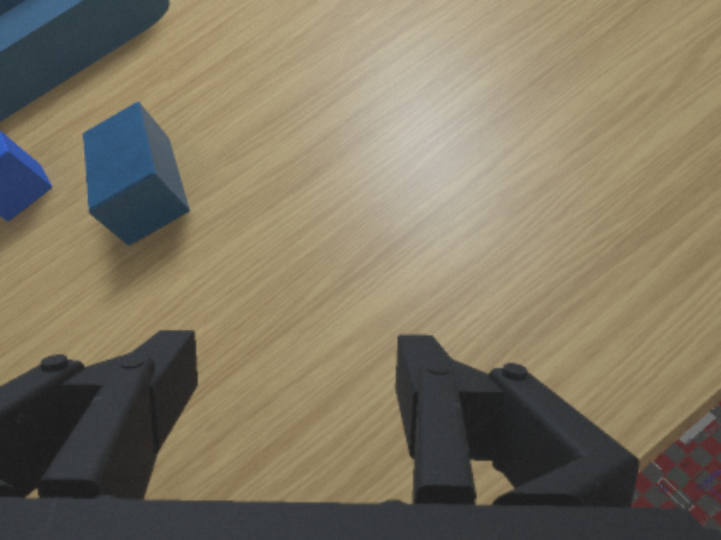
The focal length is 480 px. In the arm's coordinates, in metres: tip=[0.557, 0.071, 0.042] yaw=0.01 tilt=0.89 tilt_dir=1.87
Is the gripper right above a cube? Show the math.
Cube: pixel (0, 176)
Spot straight below the gripper: (384, 441)
Offset right in the picture ≈ -0.264 m
Offset up in the picture ≈ 0.190 m
Picture right, in the arm's axes = (cos(yaw), sin(yaw)) = (cos(0.01), sin(0.01)) = (1.000, 0.010)
Picture up, in the arm's axes = (-sin(yaw), cos(yaw)) = (-0.010, 1.000)
Move = offset right × picture right + offset up × picture up = -0.264 × (1.000, 0.010) + 0.190 × (-0.010, 1.000) = (-0.266, 0.187) m
Goal = tip + move = (0.557, 0.071) + (-0.266, 0.187) = (0.291, 0.258) m
Distance to move = √((-0.266)² + 0.187²) = 0.325 m
Lined up (within 0.02 m)? 0.325 ≥ 0.02, so no
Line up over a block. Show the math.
Block: pixel (133, 176)
Spot straight below the gripper: (384, 441)
Offset right in the picture ≈ -0.133 m
Offset up in the picture ≈ 0.145 m
Picture right, in the arm's axes = (cos(yaw), sin(yaw)) = (cos(0.01), sin(0.01)) = (1.000, 0.010)
Picture up, in the arm's axes = (-sin(yaw), cos(yaw)) = (-0.010, 1.000)
Move = offset right × picture right + offset up × picture up = -0.133 × (1.000, 0.010) + 0.145 × (-0.010, 1.000) = (-0.134, 0.144) m
Goal = tip + move = (0.557, 0.071) + (-0.134, 0.144) = (0.423, 0.215) m
Distance to move = √((-0.134)² + 0.144²) = 0.197 m
Lined up before moving (within 0.02 m)? 0.197 ≥ 0.02, so no
